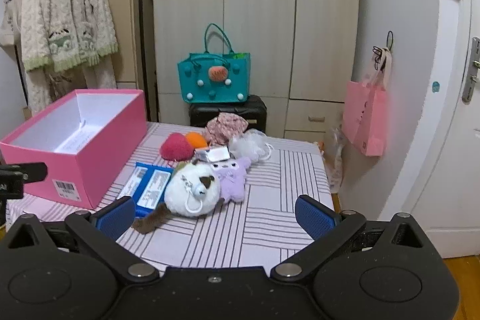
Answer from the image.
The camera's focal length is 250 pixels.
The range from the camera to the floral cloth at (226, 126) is 19.7 in.
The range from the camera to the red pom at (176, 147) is 18.5 in.
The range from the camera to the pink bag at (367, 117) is 32.6 in.
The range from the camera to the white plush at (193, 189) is 13.1 in.
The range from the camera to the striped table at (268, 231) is 13.1 in.
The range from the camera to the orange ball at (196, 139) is 19.5 in.
